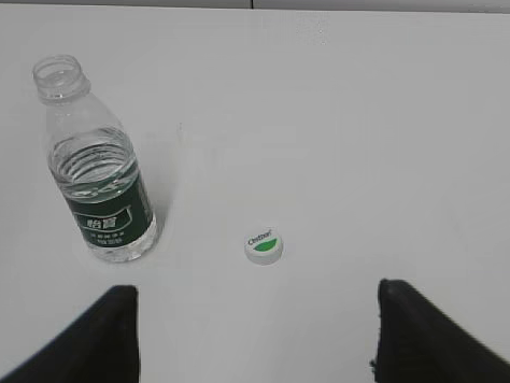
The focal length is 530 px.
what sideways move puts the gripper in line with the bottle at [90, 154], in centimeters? 10.9 centimeters to the left
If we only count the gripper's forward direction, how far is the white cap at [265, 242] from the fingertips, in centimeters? 27.5 centimeters
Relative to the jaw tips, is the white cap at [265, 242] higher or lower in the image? higher
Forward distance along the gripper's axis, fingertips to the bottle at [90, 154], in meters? 0.247 meters
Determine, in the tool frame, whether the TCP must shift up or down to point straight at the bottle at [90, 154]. down
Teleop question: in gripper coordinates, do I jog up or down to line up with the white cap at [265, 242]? down
